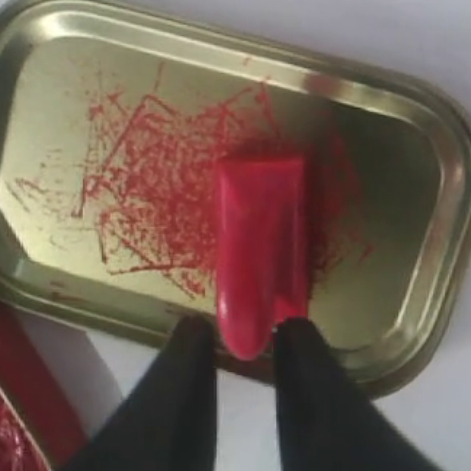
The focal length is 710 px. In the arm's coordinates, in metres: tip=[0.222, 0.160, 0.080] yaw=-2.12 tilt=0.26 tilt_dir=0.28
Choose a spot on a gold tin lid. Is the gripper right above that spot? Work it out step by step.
Gold tin lid: at (50, 93)
Spot straight below the gripper: (268, 343)
Error right in the picture ≈ -0.067 m
Error up in the picture ≈ 0.049 m
Picture right, in the arm's axes = (cos(yaw), sin(yaw)) = (cos(-2.12), sin(-2.12)) = (-0.522, -0.853)
Picture up, in the arm's axes = (-sin(yaw), cos(yaw)) = (0.853, -0.522)
Move = error right × picture right + error up × picture up = -0.067 × (-0.522, -0.853) + 0.049 × (0.853, -0.522) = (0.077, 0.032) m
New position = tip + move = (0.222, 0.160) + (0.077, 0.032) = (0.299, 0.192) m
Distance to move = √(0.077² + 0.032²) = 0.083 m
Lined up (within 0.02 m)? 0.083 ≥ 0.02, so no
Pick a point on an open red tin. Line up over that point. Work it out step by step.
Open red tin: at (28, 380)
Spot straight below the gripper: (268, 343)
Error right in the picture ≈ -0.072 m
Error up in the picture ≈ -0.030 m
Picture right, in the arm's axes = (cos(yaw), sin(yaw)) = (cos(-2.12), sin(-2.12)) = (-0.522, -0.853)
Picture up, in the arm's axes = (-sin(yaw), cos(yaw)) = (0.853, -0.522)
Move = error right × picture right + error up × picture up = -0.072 × (-0.522, -0.853) + (-0.030) × (0.853, -0.522) = (0.012, 0.077) m
New position = tip + move = (0.222, 0.160) + (0.012, 0.077) = (0.234, 0.237) m
Distance to move = √(0.012² + 0.077²) = 0.078 m
Lined up before moving (within 0.02 m)? 0.078 ≥ 0.02, so no
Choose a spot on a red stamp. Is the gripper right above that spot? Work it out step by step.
Red stamp: at (263, 240)
Spot straight below the gripper: (268, 343)
Error right in the picture ≈ -0.003 m
Error up in the picture ≈ 0.019 m
Picture right, in the arm's axes = (cos(yaw), sin(yaw)) = (cos(-2.12), sin(-2.12)) = (-0.522, -0.853)
Picture up, in the arm's axes = (-sin(yaw), cos(yaw)) = (0.853, -0.522)
Move = error right × picture right + error up × picture up = -0.003 × (-0.522, -0.853) + 0.019 × (0.853, -0.522) = (0.018, -0.007) m
New position = tip + move = (0.222, 0.160) + (0.018, -0.007) = (0.240, 0.153) m
Distance to move = √(0.018² + (-0.007)²) = 0.019 m
Lined up (within 0.02 m)? 0.019 < 0.02, so yes
